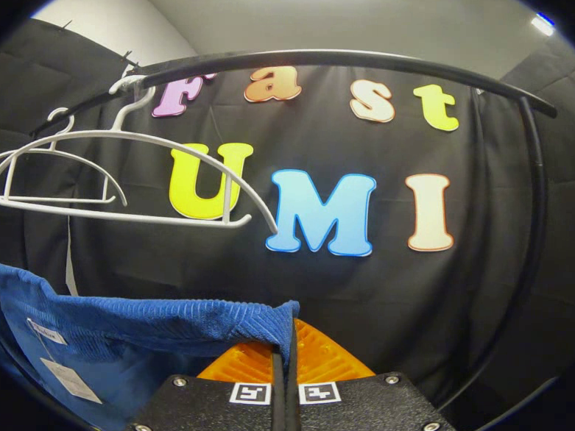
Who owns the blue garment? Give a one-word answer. Unknown
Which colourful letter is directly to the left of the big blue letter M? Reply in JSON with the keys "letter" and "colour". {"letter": "U", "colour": "yellow"}
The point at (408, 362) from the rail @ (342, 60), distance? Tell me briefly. I'd say 98.6 cm.
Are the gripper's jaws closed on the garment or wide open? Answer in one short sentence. The jaws are closed on the edge of the garment.
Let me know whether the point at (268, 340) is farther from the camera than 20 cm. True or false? false
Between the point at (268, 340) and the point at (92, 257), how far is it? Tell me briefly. approx 102.0 cm
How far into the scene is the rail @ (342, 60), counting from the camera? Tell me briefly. Approximately 14.9 cm.
